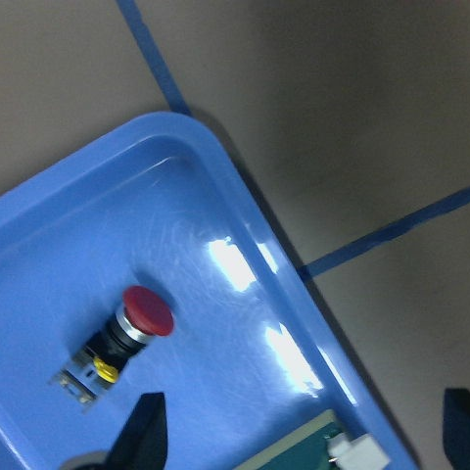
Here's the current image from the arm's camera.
1. Give me the fingertip distance to the red cap @ column 149, row 313.
Around 142 mm
